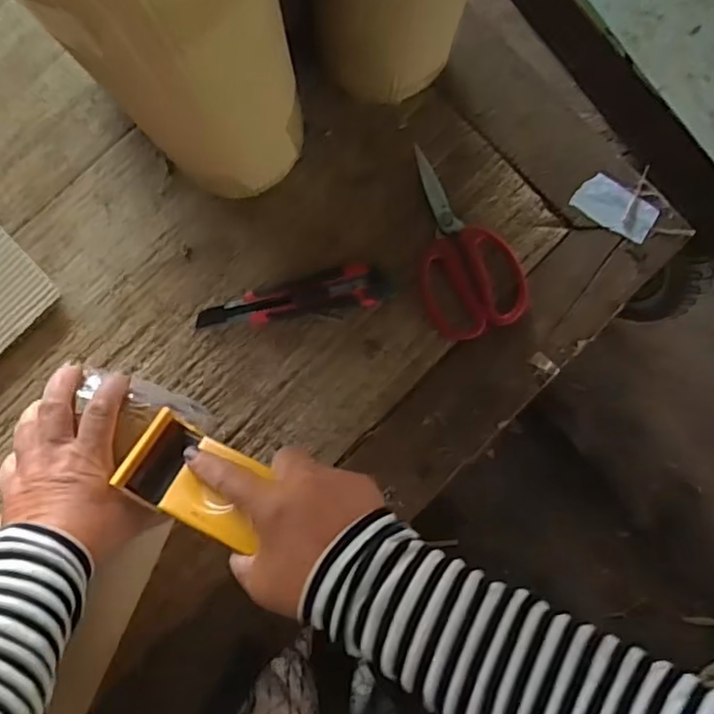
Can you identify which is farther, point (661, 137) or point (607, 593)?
point (607, 593)

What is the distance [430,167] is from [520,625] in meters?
0.43

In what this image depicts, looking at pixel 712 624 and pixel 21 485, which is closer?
pixel 21 485

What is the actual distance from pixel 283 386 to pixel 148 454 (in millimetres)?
182

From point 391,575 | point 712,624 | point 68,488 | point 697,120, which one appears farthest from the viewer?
point 712,624

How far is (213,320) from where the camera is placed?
600 millimetres

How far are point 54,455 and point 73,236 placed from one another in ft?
0.81

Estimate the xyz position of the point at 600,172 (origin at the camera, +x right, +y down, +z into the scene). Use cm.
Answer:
(24.6, -18.7, 62.9)

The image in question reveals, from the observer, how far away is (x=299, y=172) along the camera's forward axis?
2.011ft

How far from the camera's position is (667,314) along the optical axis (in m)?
1.01

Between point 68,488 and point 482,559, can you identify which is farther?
point 482,559

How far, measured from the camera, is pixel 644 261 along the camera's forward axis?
2.009 ft

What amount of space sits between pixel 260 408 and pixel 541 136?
39.5 cm

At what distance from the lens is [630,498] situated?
1245mm

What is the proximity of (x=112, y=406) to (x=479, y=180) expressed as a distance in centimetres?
39.9

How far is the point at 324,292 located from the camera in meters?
0.60

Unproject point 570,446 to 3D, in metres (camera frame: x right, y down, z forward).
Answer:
(0.436, 0.183, 1.269)

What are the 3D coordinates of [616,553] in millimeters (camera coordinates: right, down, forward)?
(542, 411, 1303)

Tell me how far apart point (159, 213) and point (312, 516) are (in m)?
0.37

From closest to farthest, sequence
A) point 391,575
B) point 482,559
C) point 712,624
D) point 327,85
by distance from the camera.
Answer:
point 391,575 → point 327,85 → point 482,559 → point 712,624

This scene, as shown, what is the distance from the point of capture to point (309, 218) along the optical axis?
61.0cm

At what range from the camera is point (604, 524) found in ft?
4.23

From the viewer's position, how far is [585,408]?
48.73 inches
